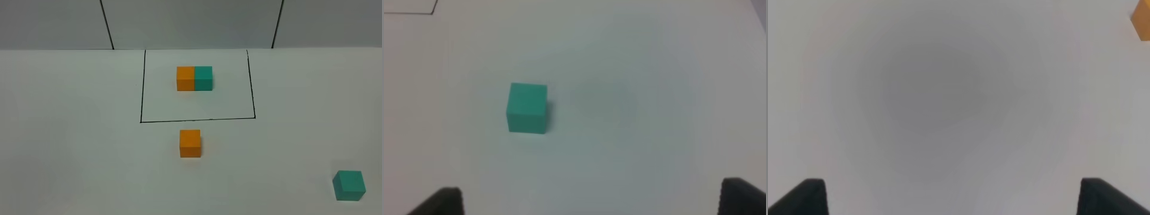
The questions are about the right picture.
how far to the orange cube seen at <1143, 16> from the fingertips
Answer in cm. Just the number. 44.5
